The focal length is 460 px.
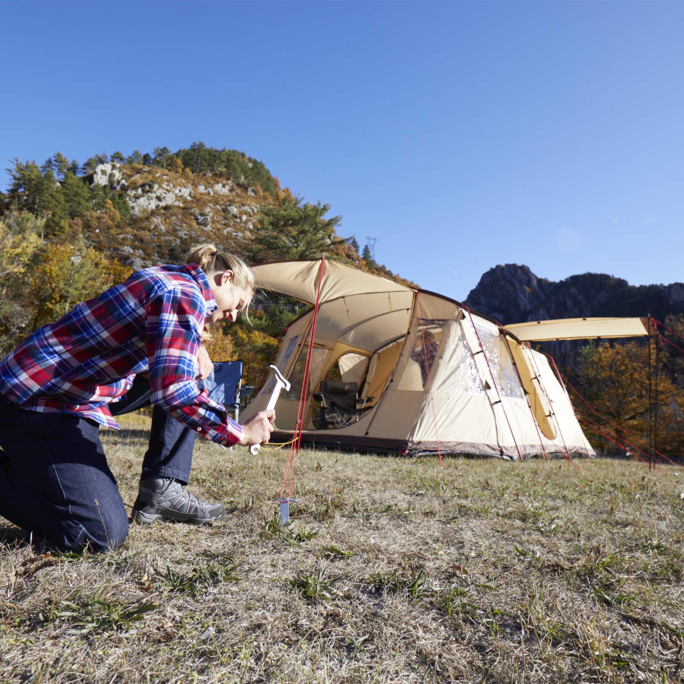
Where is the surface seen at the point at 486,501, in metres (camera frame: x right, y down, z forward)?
(0.95, 1.05, 3.01)

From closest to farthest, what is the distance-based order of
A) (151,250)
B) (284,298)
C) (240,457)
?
(240,457), (284,298), (151,250)

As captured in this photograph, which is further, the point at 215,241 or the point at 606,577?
the point at 215,241

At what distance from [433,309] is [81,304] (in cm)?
512

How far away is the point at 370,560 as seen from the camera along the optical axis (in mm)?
1918

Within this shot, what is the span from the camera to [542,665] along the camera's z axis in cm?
124

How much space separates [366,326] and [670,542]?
19.4 feet

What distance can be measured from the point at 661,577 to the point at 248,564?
170 cm

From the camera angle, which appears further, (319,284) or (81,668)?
(319,284)

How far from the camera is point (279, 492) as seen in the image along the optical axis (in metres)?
2.96

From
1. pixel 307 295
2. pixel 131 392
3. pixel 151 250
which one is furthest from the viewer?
pixel 151 250

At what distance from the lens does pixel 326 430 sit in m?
6.35

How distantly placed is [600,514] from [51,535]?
119 inches

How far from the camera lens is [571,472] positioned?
477 cm

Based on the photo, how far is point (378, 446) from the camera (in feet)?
18.9

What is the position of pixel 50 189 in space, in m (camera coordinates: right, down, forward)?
(-27.85, -14.59, 43.78)

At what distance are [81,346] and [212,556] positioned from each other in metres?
0.99

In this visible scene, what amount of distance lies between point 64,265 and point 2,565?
2942 cm

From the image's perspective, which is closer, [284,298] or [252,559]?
[252,559]

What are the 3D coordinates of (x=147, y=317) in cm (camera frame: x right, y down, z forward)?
(-69, -9, 162)

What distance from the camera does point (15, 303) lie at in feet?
82.9

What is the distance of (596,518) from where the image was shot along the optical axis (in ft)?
9.10

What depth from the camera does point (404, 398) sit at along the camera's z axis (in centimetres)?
595
